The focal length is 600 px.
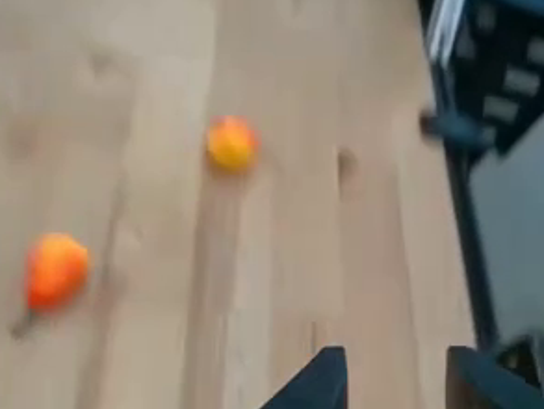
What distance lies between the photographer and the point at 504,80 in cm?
68.5

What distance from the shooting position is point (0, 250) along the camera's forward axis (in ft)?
1.056

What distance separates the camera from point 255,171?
15.86 inches

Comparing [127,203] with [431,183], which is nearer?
[127,203]

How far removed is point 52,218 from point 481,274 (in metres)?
0.276

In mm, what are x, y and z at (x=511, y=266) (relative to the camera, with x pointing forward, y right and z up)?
(1612, 669, -172)

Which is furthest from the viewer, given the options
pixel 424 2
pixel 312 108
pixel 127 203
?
pixel 424 2

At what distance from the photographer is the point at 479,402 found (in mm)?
79

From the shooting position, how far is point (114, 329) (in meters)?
0.313

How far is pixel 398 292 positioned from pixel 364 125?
0.143 metres

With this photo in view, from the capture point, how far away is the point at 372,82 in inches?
19.44

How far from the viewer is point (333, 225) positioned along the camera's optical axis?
1.297 ft

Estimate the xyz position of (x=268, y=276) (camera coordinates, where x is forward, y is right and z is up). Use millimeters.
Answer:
(358, -2, -43)

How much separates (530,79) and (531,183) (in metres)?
1.281

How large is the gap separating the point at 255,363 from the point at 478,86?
50.1cm

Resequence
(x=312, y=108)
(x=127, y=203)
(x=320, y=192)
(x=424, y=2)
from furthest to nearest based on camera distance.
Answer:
(x=424, y=2), (x=312, y=108), (x=320, y=192), (x=127, y=203)

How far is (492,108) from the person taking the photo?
28.17 inches

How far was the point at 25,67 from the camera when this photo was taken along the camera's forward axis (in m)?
0.397

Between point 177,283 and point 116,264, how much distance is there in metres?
0.034

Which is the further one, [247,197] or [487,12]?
[487,12]

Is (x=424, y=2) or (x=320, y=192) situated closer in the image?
(x=320, y=192)

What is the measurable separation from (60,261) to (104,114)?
0.409ft

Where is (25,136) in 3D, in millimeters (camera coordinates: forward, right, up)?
(367, -141, 38)
